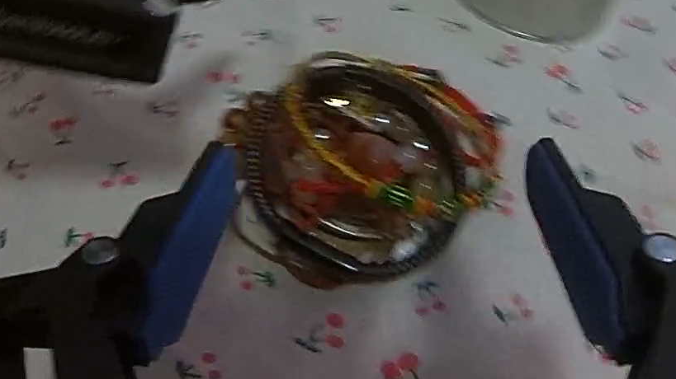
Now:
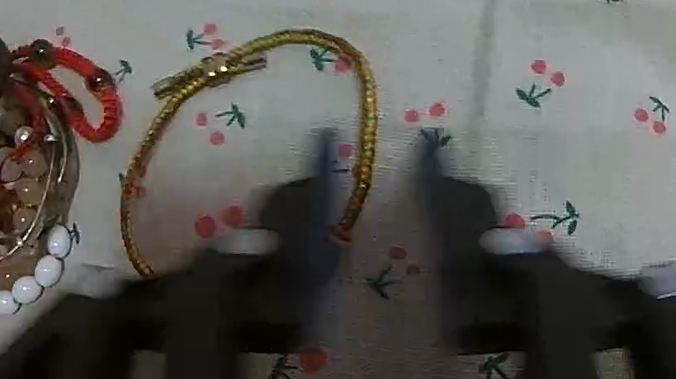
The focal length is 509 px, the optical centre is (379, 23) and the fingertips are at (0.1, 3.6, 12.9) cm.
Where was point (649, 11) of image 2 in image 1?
out of view
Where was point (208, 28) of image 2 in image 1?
[563, 114]
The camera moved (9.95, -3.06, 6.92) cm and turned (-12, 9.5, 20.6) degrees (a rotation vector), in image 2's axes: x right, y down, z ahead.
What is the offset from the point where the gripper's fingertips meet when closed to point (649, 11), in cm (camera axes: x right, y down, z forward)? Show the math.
In image 1: out of view, so can't triangulate
Depth by eye: about 13.8 cm
Right of the camera: about 8.1 cm
Down from the camera: about -0.4 cm
From the fingertips = (right, down, depth) - fingertips = (8.1, -0.4, 13.8) - (0.1, 3.6, 12.9) = (8.0, -4.0, 0.9) cm
Is that point where the fingertips would close? no
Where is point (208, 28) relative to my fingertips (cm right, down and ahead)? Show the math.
In image 1: (563, 114)
Lens distortion: too large to triangulate
Depth by eye: about 15.2 cm
Right of the camera: about -5.3 cm
Down from the camera: about 0.2 cm
From the fingertips = (right, down, depth) - fingertips = (-5.3, 0.2, 15.2) - (0.1, 3.6, 12.9) = (-5.4, -3.4, 2.3) cm
Is that point where the fingertips would close? no
